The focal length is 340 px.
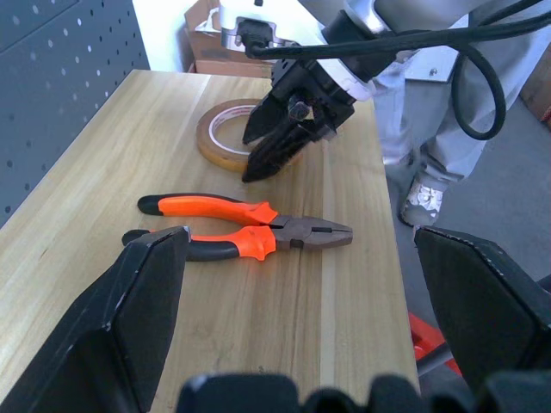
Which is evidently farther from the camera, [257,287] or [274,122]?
[274,122]

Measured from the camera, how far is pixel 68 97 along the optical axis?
317mm

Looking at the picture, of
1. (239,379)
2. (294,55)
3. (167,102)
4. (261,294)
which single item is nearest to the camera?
(239,379)

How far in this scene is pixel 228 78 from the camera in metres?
0.413

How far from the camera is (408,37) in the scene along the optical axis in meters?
0.177

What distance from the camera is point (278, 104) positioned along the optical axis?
280mm

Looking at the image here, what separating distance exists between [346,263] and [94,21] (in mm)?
343

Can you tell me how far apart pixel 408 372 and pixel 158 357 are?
0.163m

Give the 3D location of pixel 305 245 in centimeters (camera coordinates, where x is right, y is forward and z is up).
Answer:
(2.1, 23.2, -2.6)

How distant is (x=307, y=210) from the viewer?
27.0 centimetres

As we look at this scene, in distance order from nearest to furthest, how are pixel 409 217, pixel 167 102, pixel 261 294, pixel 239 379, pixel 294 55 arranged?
1. pixel 239 379
2. pixel 294 55
3. pixel 261 294
4. pixel 167 102
5. pixel 409 217

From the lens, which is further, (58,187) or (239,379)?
(58,187)

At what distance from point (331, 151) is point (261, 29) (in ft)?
0.436

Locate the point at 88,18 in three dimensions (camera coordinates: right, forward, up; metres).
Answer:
(-0.184, 0.332, 0.188)

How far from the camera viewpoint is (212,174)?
296 mm

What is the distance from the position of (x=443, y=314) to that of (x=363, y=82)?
186mm

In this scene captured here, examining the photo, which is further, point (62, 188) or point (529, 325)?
point (62, 188)

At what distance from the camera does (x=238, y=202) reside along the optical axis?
0.248 meters

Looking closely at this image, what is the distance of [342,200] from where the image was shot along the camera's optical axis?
0.277 meters

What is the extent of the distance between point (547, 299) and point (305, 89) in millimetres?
209

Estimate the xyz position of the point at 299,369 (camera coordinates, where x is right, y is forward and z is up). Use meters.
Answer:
(0.014, 0.191, -0.092)

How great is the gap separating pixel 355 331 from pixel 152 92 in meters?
0.339

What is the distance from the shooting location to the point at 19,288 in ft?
0.728
